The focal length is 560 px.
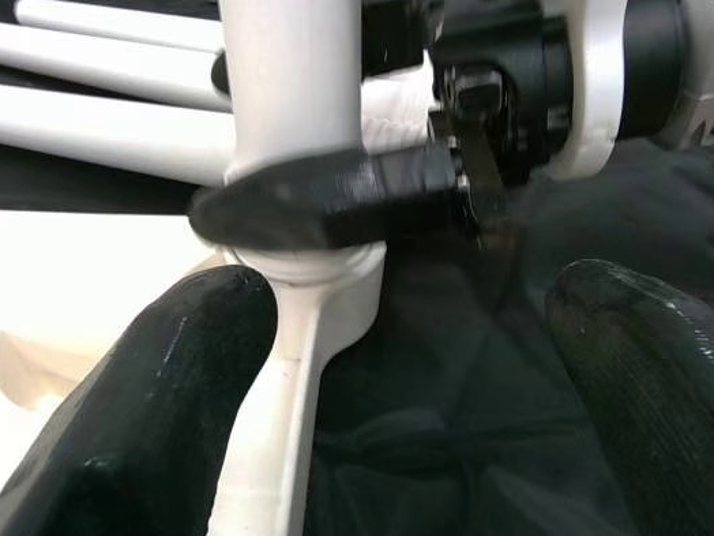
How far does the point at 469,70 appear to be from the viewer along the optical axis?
13.7cm

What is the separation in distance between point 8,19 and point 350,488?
43.9 centimetres

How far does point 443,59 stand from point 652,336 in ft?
0.306

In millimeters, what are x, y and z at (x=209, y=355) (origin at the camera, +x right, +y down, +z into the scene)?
(-19, 11, 74)

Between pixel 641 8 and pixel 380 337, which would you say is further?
pixel 380 337

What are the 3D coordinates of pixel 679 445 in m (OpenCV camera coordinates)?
(0.037, 0.020, 0.063)

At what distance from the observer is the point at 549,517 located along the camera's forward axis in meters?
0.170

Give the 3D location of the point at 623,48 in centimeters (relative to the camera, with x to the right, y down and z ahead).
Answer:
(6.7, -5.5, 13.4)

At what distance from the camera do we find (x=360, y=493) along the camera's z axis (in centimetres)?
17.1

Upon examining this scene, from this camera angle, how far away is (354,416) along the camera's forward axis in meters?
0.190

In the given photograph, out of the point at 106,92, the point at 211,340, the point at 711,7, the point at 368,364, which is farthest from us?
the point at 106,92

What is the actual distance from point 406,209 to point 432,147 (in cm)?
1.7

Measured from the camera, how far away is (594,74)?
0.132m

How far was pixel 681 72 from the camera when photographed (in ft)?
0.473

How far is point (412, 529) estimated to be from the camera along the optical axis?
6.45 inches

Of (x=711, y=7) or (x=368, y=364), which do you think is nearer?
(x=711, y=7)

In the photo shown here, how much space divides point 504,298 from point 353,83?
0.118 meters

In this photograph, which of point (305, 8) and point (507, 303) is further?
point (507, 303)

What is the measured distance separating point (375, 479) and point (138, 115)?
7.29 inches

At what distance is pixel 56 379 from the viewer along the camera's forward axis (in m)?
0.181

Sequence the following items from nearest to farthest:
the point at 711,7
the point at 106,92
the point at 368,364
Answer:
the point at 711,7, the point at 368,364, the point at 106,92

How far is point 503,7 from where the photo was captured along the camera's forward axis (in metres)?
0.137
